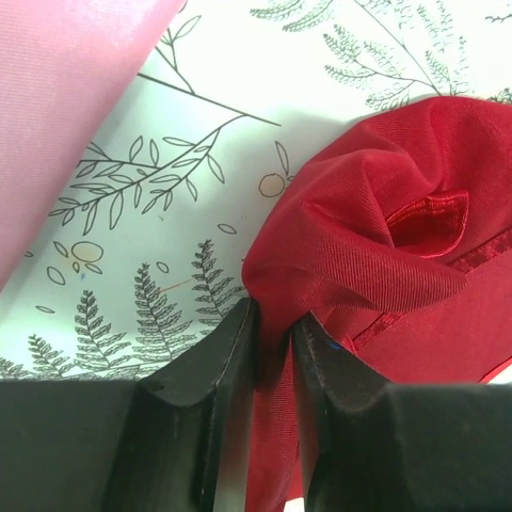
Input: How far does the hand need to go straight ahead to be even with the red napkin at pixel x=430, y=235, in inches?
Output: ~1.0 in
Input: Is the larger pink cloth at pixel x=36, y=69 less than 2 in from where the fingers end? True or false?
Output: false
Input: How big is the sideways gap from the hand to the red napkin at pixel x=430, y=235, and which way, in inches?
Output: right by 2.3 in
